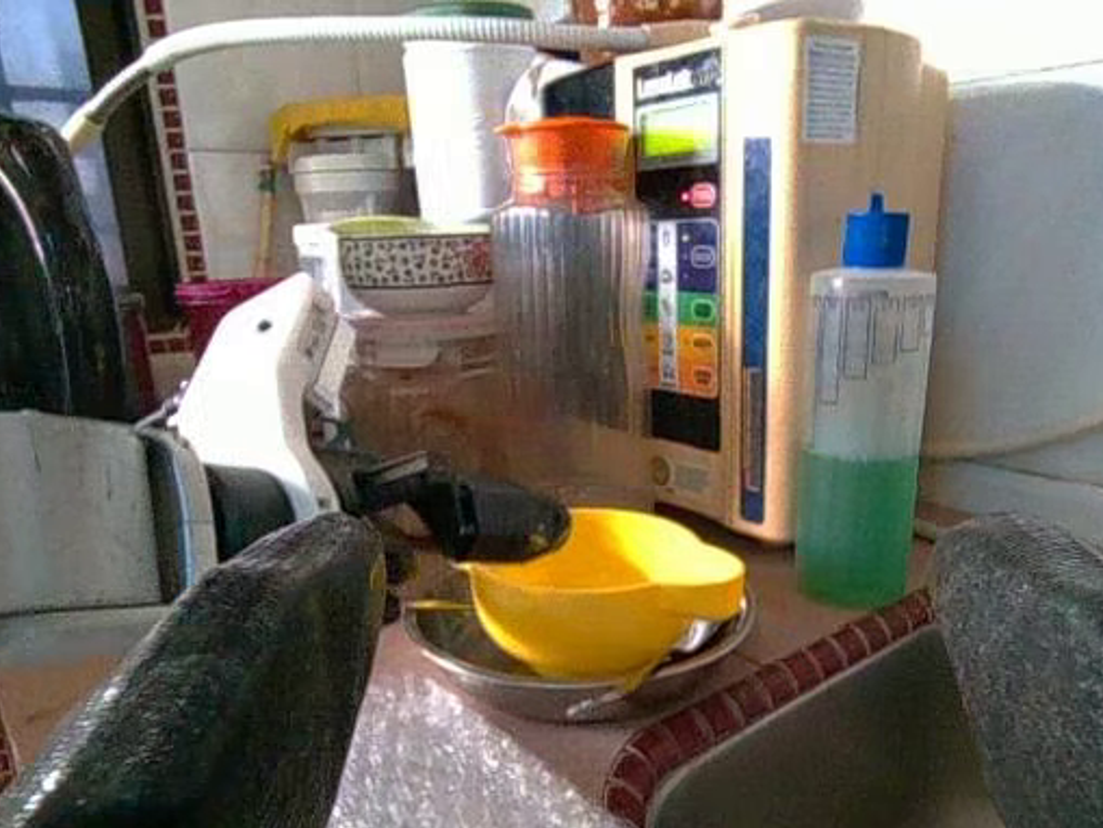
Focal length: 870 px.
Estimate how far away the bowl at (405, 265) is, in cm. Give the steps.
Real size ≈ 9.3 cm
Opposite edges: (341, 265), (490, 265)
Apparent size = 490 − 341 = 149 px
Depth = focal length × real size / apparent size = 870 × 9.3 / 149 = 54.3 cm
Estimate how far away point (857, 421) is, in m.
0.432
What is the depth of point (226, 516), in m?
0.233
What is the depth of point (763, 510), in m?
0.499
